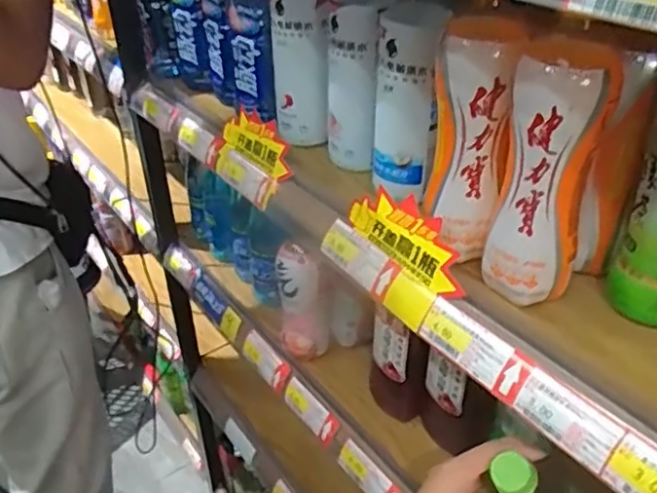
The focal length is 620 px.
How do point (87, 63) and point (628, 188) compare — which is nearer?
point (628, 188)

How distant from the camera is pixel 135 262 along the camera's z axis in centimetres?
157.1

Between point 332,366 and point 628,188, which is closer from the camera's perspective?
point 628,188

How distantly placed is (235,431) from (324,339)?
413mm

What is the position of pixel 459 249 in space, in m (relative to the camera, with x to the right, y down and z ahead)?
(0.108, 0.003, 0.510)

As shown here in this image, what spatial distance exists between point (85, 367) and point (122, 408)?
87.4 centimetres

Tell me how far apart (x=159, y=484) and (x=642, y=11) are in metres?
1.58

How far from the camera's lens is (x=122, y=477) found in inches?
62.44

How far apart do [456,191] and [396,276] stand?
92 mm

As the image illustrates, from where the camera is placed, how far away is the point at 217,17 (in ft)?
2.45

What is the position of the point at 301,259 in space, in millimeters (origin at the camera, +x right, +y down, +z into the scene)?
(-33, 16, 743)

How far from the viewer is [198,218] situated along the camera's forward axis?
1.05 m

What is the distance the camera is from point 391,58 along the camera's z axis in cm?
53.6

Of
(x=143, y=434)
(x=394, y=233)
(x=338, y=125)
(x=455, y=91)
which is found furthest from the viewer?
(x=143, y=434)

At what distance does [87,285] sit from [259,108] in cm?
106.0

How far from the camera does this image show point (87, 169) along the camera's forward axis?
1.32 meters

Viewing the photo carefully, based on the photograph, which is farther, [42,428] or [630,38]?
[42,428]

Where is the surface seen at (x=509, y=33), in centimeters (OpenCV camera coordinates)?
(12.9, -15.1, 43.7)

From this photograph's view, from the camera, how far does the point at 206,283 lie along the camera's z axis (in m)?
1.00

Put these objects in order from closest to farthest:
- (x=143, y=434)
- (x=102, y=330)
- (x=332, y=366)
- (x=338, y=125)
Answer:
(x=338, y=125), (x=332, y=366), (x=143, y=434), (x=102, y=330)

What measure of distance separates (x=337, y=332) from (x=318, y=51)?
0.37 metres

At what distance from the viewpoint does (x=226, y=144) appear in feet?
2.38

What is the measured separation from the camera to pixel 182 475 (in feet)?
5.10
